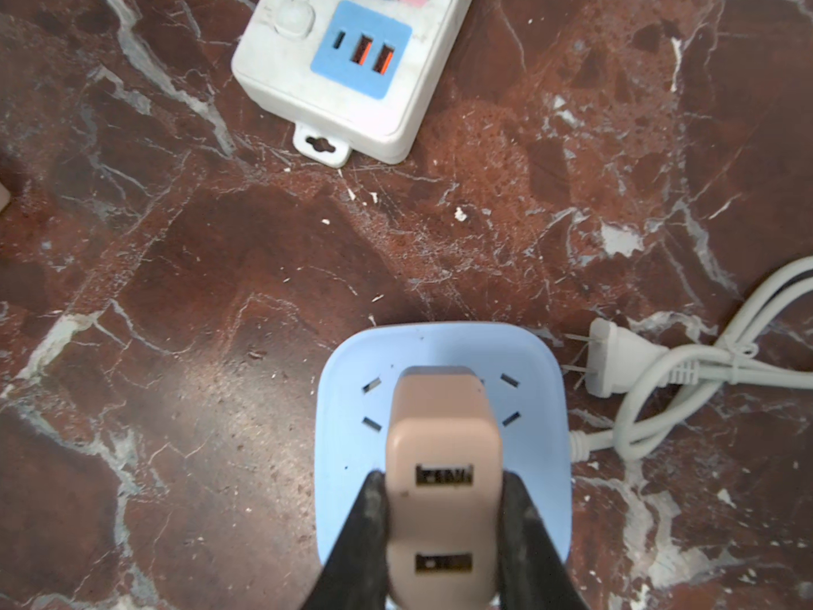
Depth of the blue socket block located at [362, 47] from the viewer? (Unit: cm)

I'd say 16.7 centimeters.

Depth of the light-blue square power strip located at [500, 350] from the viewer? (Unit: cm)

I'd say 15.3 centimeters.

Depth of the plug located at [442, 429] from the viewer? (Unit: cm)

I'd say 8.4 centimeters.

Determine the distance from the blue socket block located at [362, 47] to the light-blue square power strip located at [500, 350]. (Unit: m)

0.133 meters or so.

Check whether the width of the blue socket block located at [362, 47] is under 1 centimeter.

no

